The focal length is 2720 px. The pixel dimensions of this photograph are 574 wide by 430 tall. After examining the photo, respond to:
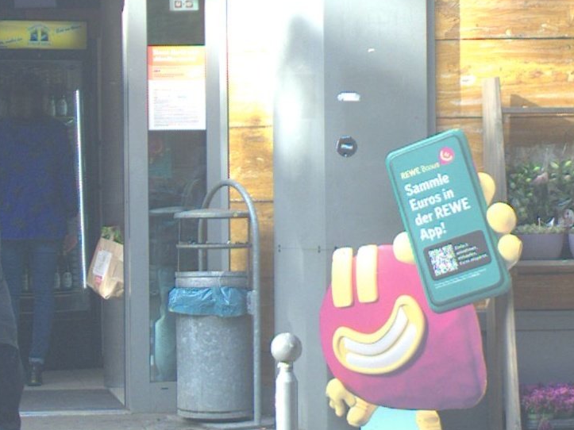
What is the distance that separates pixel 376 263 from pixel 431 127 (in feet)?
2.28

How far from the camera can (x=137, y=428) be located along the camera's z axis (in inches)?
523

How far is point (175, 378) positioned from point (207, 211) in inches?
33.7

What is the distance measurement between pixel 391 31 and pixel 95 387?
3616 mm

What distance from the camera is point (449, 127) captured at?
12.7 metres

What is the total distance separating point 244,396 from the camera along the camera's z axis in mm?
13082

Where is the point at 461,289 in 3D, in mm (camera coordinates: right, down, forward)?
(787, 333, 12367)

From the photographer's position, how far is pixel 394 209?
499 inches

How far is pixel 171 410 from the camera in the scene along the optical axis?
13.7 metres

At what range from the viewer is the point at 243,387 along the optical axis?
1315cm

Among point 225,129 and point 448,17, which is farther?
point 225,129

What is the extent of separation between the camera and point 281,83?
13466mm

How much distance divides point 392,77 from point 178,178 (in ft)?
5.20

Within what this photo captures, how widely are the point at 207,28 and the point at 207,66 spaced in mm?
191

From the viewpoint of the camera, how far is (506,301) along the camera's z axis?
486 inches

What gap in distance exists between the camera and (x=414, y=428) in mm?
12528

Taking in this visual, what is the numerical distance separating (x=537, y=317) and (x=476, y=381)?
501 millimetres

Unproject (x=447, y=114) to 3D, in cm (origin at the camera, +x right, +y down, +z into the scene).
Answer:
(75, -47, 1274)

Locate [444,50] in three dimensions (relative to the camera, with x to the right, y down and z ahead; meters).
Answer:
(0.73, -0.76, 12.76)
